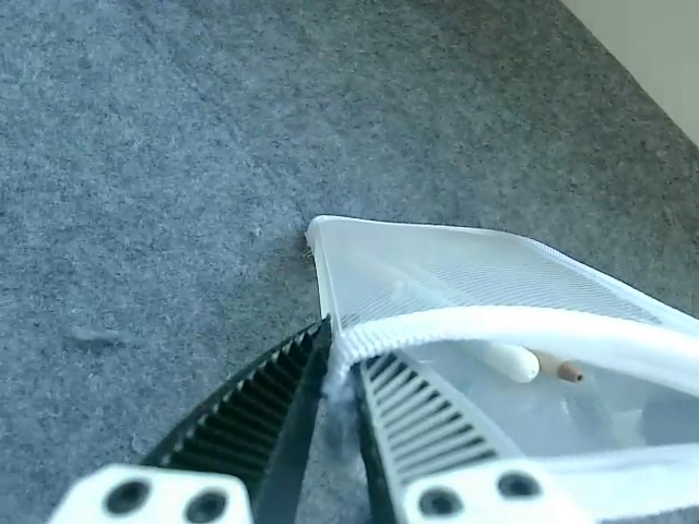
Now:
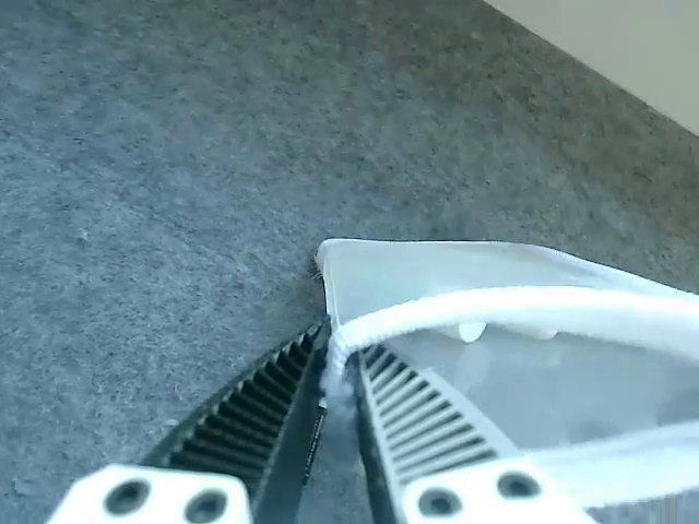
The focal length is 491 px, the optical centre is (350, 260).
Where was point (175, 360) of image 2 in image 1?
hidden
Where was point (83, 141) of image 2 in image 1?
[278, 142]
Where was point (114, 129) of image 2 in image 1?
[307, 138]
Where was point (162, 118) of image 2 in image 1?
[350, 141]
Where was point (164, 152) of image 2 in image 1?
[344, 172]
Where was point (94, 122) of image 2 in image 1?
[291, 128]
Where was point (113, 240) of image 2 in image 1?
[279, 240]
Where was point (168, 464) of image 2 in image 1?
on the gripper
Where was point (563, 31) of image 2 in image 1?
out of view
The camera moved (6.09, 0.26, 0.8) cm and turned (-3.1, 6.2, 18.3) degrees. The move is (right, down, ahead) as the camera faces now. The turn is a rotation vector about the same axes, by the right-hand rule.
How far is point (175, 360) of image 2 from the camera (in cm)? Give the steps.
In image 1: hidden, so can't triangulate
Depth ≈ 28.6 cm
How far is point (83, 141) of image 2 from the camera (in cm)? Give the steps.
In image 1: (278, 142)
Lens distortion: small
Without the rotation = (278, 142) rotated by (3.1, -6.2, -18.3) degrees = (183, 149)
Disparity in x = 183 − 83 = 100 px
Pixels from centre = 183 − 350 = -167 px
Depth = (focal length × move right − pixels from centre × move ahead) ÷ disparity = (491 × 6.09 − (-167) × 0.8) ÷ 100 = (2990.19 − (-133.6)) ÷ 100 = 3123.79 ÷ 100 = 31.2 cm
